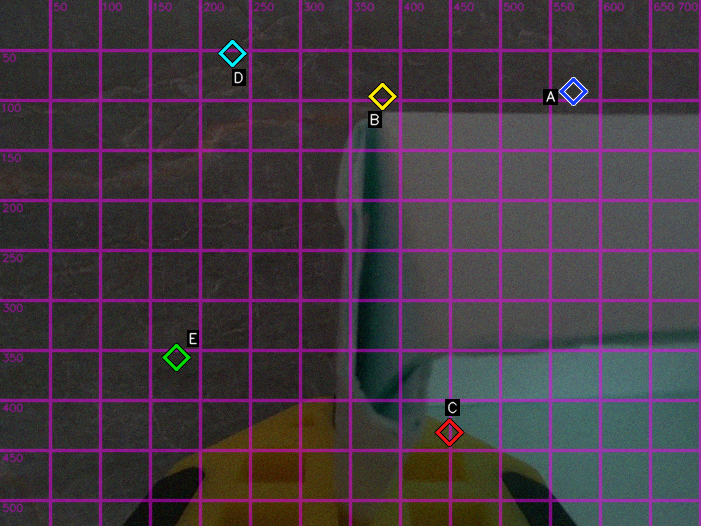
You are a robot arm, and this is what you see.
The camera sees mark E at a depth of 16 centimetres.
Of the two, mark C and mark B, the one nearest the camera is mark C.
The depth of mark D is 20 centimetres.
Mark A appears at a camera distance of 28 centimetres.
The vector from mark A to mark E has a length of 29 centimetres.
